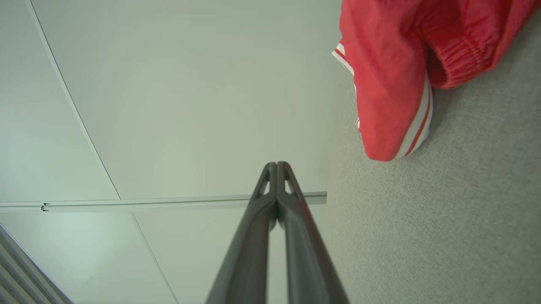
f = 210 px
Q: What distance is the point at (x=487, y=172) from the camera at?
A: about 4.7 inches
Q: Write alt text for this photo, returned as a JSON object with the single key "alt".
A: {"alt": "A closed grey gripper in front of pale panels, with a crumpled red garment on a grey surface at the upper right"}
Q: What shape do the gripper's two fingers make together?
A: They taper to a narrow point, like a tall, thin wedge.
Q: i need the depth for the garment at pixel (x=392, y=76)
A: about 4.9 inches
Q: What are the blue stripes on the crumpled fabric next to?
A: The stripes are white, not blue
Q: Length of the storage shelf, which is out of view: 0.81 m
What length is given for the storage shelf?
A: 0.81 m
